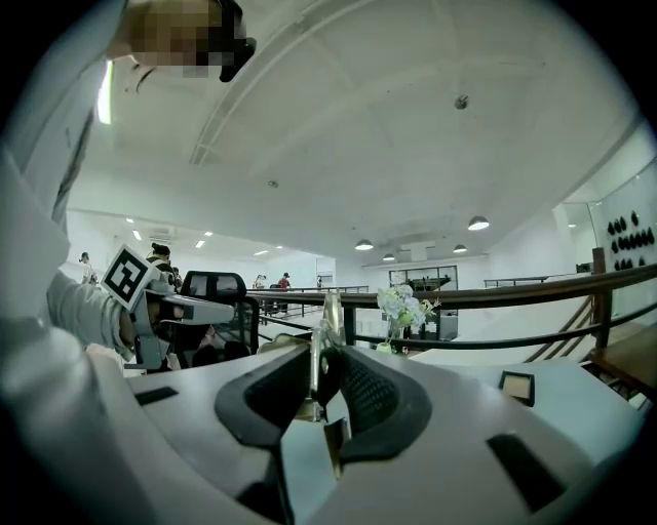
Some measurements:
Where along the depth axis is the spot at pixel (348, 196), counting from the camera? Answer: 353.3cm.
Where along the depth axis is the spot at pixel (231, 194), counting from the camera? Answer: 261.5cm.
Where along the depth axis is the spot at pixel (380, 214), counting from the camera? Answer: 424.3cm.
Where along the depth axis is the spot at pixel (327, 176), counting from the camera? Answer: 294.0cm.
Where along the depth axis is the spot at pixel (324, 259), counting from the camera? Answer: 582.8cm.
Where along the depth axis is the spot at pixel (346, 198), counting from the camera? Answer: 360.3cm.
